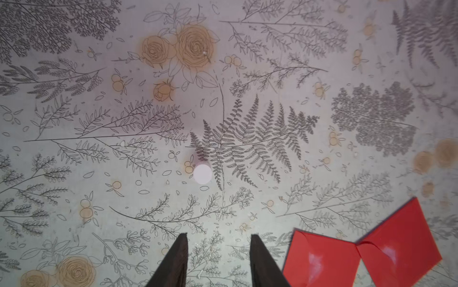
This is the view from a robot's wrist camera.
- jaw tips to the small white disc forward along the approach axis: 7.1 cm
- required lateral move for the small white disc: Left
